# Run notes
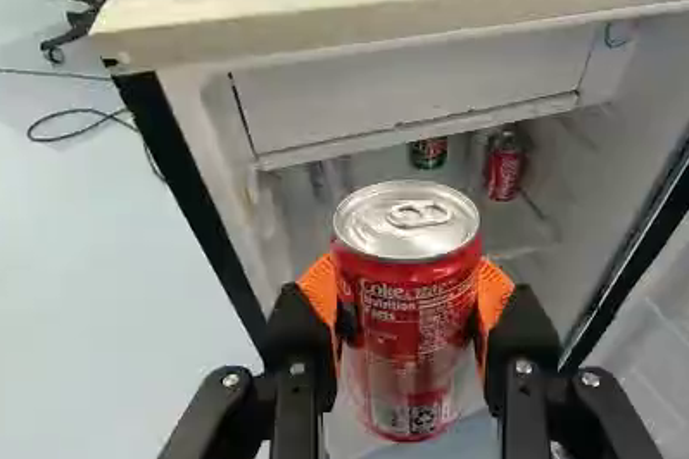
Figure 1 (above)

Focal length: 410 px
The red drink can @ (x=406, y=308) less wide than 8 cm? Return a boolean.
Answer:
true
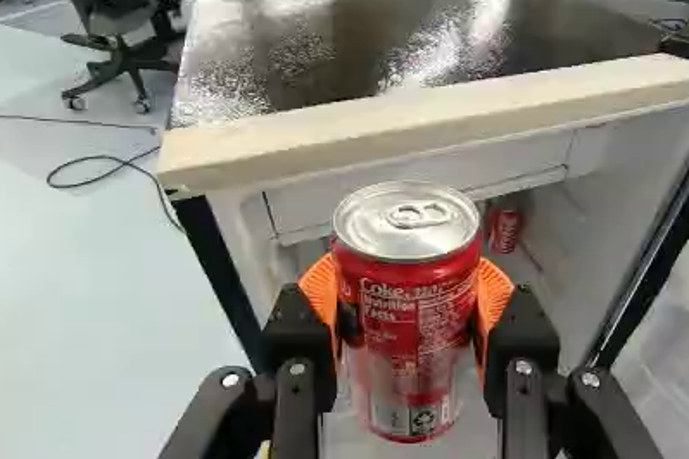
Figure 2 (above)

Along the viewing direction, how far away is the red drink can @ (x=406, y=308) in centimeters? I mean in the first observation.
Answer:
15.1 cm
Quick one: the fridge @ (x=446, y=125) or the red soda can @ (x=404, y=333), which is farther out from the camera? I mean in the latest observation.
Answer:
the fridge
